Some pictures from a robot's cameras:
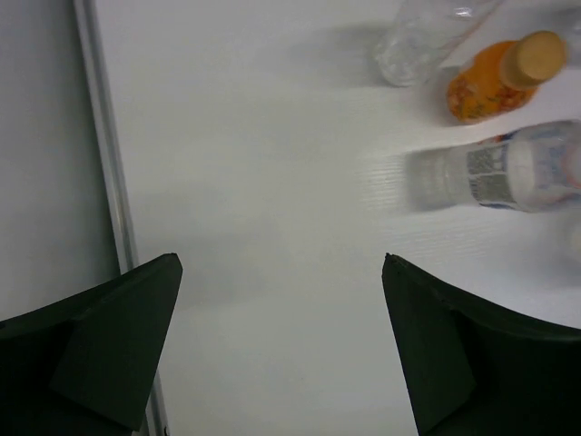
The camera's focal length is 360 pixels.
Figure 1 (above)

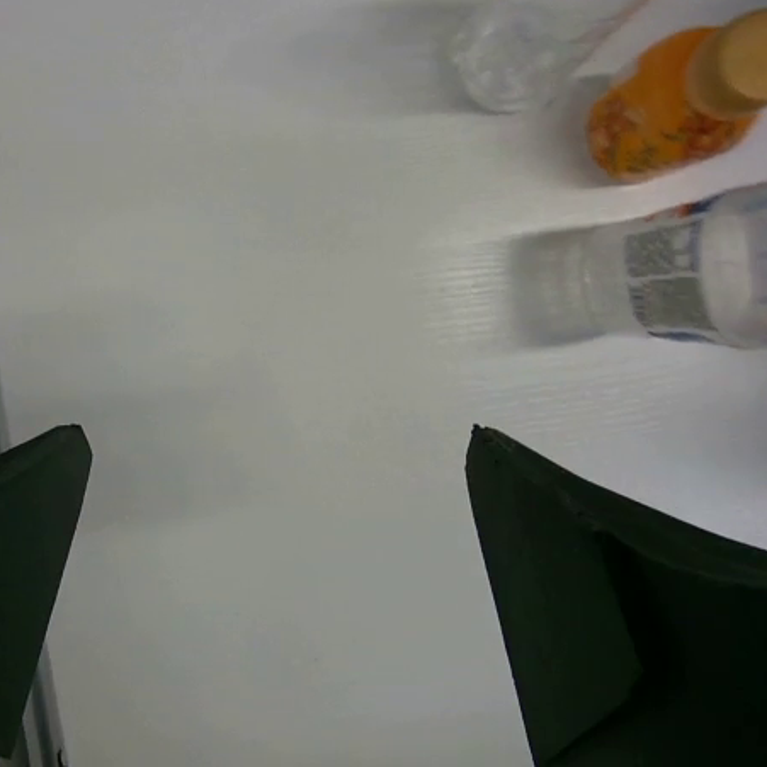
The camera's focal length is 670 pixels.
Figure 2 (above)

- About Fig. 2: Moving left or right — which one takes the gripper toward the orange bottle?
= right
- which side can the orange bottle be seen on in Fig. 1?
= right
